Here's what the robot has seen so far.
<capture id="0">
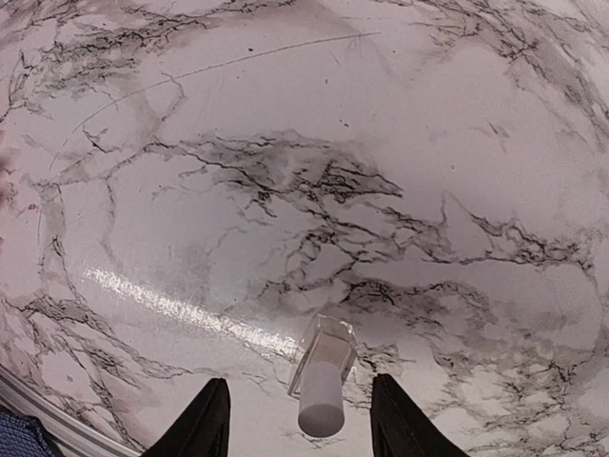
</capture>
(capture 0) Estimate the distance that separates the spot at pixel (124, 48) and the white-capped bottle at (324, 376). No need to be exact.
20cm or so.
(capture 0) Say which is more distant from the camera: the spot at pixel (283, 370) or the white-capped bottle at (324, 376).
The spot at pixel (283, 370) sits farther back.
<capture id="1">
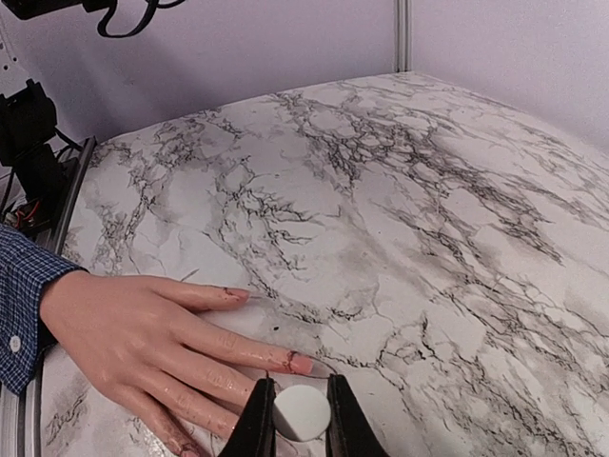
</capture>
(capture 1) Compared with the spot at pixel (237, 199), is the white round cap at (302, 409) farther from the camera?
no
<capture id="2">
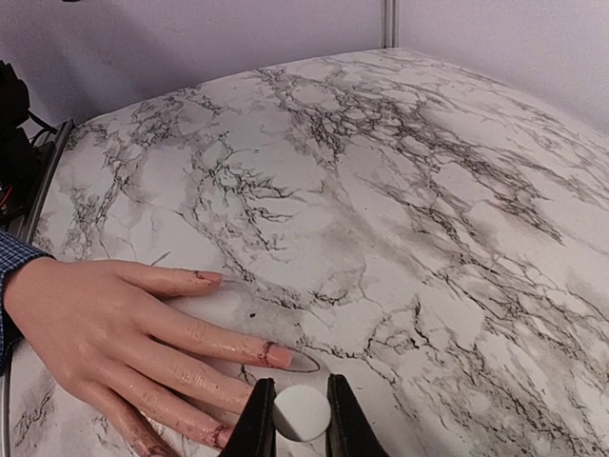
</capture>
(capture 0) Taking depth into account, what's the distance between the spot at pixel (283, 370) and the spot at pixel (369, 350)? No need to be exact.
5cm or so.
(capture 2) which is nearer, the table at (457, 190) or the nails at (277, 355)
The nails, I think.
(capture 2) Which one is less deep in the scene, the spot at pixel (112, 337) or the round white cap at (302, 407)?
Closer: the round white cap at (302, 407)
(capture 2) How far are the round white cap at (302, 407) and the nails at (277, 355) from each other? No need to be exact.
Somewhere around 6cm.
